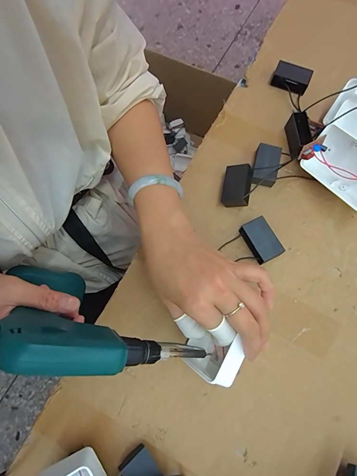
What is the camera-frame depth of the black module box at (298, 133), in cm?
34.2
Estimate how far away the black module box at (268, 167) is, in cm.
33.6
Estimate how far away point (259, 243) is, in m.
0.303
